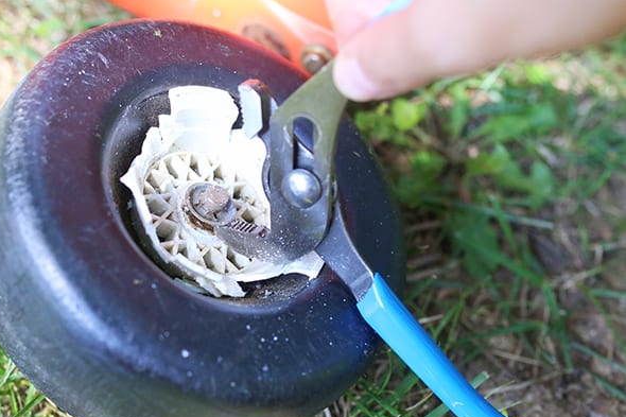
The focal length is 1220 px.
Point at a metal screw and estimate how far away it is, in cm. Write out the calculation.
Pixel: (210, 204)
Edges: (187, 191), (235, 216)
Size in pixels = √((235 - 187)² + (216 - 191)²) = 54 px
True size ≈ 2.1 cm
Distance = focal length · true size / size in pixels = 1220 · 2.1 / 54 = 47.4 cm
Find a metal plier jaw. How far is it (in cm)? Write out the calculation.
Pixel: (297, 163)
Edges: (293, 259), (312, 76)
Size in pixels = √((312 - 293)² + (259 - 76)²) = 184 px
True size ≈ 7.0 cm
Distance = focal length · true size / size in pixels = 1220 · 7.0 / 184 = 46.4 cm
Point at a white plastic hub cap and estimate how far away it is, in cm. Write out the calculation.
Pixel: (210, 177)
Edges: (178, 88), (231, 296)
Size in pixels = √((231 - 178)² + (296 - 88)²) = 215 px
True size ≈ 8.6 cm
Distance = focal length · true size / size in pixels = 1220 · 8.6 / 215 = 48.8 cm
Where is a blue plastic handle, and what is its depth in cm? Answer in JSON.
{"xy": [462, 391], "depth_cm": 44.8}
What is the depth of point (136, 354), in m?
0.42
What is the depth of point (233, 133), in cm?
50.1
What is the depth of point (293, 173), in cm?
46.6
